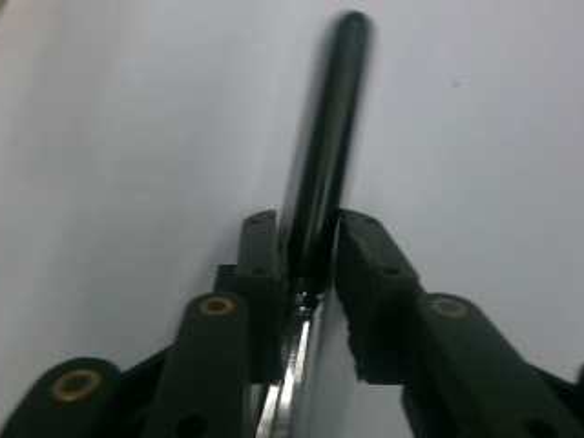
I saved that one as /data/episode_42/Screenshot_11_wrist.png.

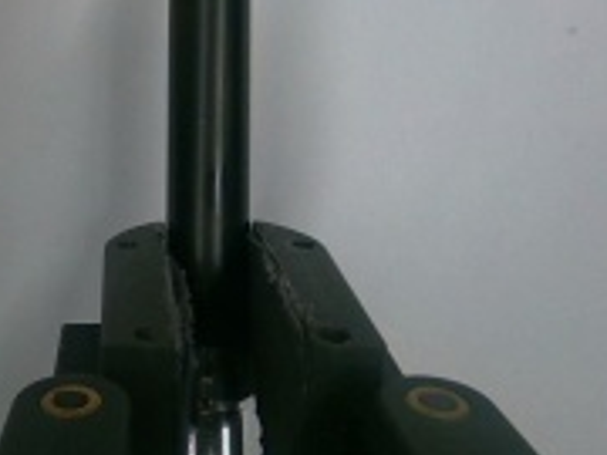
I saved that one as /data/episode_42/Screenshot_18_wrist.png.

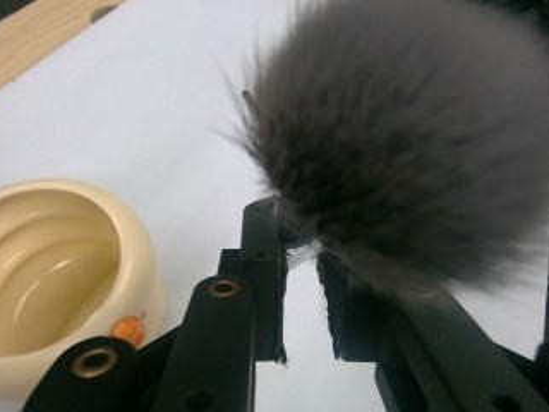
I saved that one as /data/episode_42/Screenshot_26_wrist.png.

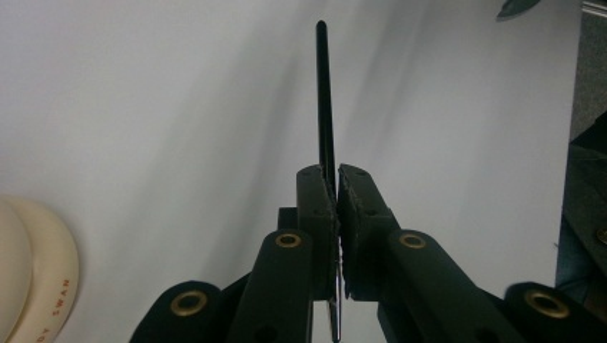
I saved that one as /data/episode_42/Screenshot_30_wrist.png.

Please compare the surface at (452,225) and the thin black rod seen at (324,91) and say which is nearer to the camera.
the thin black rod seen at (324,91)
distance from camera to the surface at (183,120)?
~21.5 cm
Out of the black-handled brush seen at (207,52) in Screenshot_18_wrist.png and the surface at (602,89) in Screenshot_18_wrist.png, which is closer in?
the black-handled brush seen at (207,52) in Screenshot_18_wrist.png
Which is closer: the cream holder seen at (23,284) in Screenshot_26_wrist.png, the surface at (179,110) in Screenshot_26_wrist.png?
the cream holder seen at (23,284) in Screenshot_26_wrist.png
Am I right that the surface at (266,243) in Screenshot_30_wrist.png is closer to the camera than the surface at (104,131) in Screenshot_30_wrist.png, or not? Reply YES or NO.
YES
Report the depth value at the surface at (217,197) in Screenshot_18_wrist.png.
~9.4 cm
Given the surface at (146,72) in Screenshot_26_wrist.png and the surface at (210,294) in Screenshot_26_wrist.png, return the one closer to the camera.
the surface at (210,294) in Screenshot_26_wrist.png
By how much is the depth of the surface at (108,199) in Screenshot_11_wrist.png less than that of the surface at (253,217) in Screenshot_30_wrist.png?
8.3 cm
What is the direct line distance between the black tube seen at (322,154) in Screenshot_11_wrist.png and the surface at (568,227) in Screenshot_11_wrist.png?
~7.4 cm
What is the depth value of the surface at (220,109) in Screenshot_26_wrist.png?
~35.7 cm
